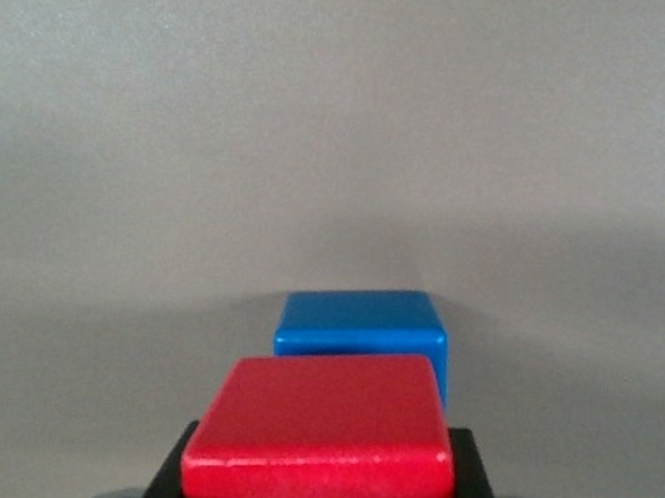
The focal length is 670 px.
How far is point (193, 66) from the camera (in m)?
0.225
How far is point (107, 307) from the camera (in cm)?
23.5
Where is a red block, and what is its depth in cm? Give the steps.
Location: (319, 457)
Edges: (185, 492), (452, 492)
Apparent size = 452 - 185 = 267 px
True size: about 4.9 cm
Depth = focal length * true size / apparent size = 670 * 4.9 / 267 = 12.3 cm
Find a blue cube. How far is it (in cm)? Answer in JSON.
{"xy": [319, 321], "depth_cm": 20.0}
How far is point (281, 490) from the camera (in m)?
0.122
